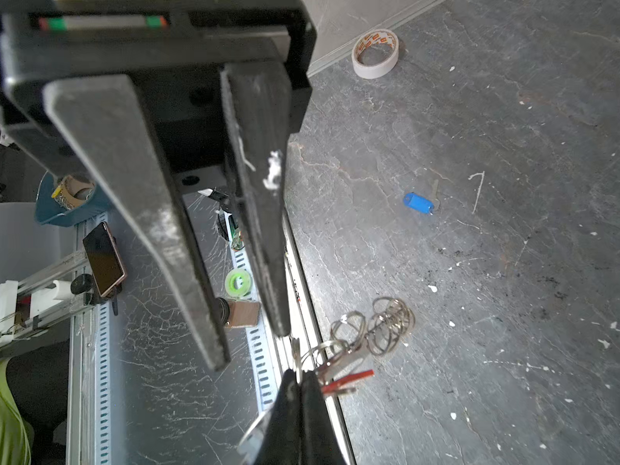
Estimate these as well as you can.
If I'm looking through this camera, how far away is the small silver key seen at column 435, row 186? Give it in millimetres. Use a full sentence. The estimated depth of the small silver key seen at column 435, row 186 from the camera is 447 mm.
If I'm looking through this camera, how far away is the tape roll seen at column 374, row 52? Give it in millimetres. Use a full sentence. The estimated depth of the tape roll seen at column 374, row 52 from the camera is 543 mm.
If I'm looking through this camera, how far away is the surface at column 439, row 353? Give it in millimetres. Use a full sentence. The estimated depth of the surface at column 439, row 353 from the camera is 386 mm.
If I'm looking through this camera, how far away is the blue key seen at column 418, row 202? Give it in millimetres. Use a full sentence. The estimated depth of the blue key seen at column 418, row 202 from the camera is 445 mm.
If I'm looking through this camera, how far away is the surface at column 220, row 62? Give it in millimetres. Use a full sentence. The estimated depth of the surface at column 220, row 62 from the camera is 74 mm.
